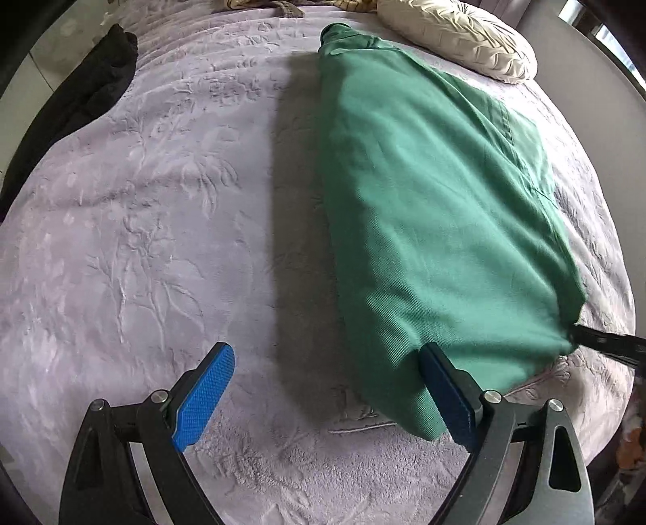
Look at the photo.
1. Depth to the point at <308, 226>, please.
7.1 in
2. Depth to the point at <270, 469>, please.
5.2 in
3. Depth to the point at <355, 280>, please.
5.1 in
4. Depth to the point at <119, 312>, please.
6.2 in
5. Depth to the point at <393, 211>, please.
5.1 in
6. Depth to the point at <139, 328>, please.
6.1 in
